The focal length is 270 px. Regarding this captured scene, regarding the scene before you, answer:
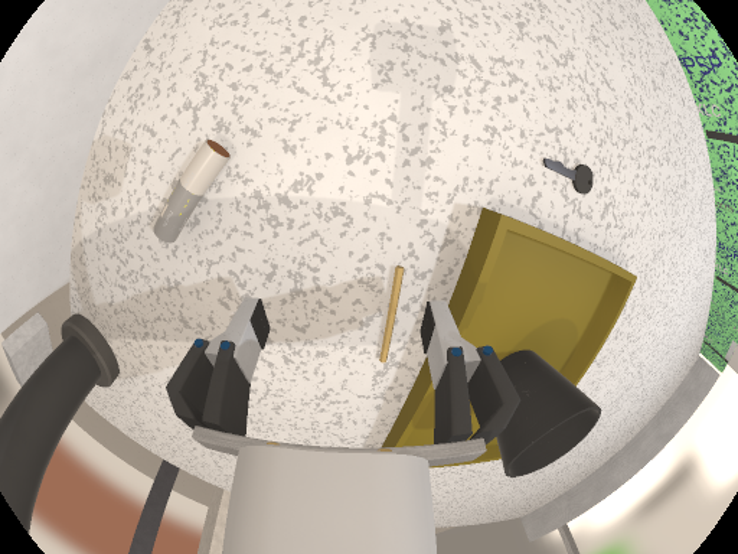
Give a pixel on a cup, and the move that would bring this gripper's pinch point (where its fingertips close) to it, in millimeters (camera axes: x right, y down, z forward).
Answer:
(542, 414), offset (125, 67, -10)

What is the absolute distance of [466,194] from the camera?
14.5 cm

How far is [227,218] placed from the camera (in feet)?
0.464

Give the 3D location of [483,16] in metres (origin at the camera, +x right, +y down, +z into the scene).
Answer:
(0.071, -0.162, 0.097)

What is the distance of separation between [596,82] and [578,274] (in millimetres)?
159

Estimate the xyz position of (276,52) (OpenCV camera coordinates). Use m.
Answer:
(-0.052, -0.125, 0.104)

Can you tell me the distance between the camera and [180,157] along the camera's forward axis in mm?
123

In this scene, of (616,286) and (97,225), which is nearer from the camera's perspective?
(97,225)

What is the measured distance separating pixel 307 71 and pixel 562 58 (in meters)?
0.175

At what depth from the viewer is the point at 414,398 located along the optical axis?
19.4cm

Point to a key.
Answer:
[577,175]

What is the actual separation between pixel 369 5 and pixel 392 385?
26.7cm

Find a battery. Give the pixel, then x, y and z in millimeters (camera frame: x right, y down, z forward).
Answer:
[190,189], at (-97, -47, 116)

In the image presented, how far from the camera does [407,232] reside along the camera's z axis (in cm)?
15.3

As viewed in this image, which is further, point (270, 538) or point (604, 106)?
point (604, 106)

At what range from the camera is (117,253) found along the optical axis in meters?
0.141

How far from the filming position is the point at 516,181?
14.3cm

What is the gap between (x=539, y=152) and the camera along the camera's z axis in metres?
0.135

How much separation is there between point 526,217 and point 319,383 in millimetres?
195

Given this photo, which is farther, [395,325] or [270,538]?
[395,325]

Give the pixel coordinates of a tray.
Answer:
(522,312)
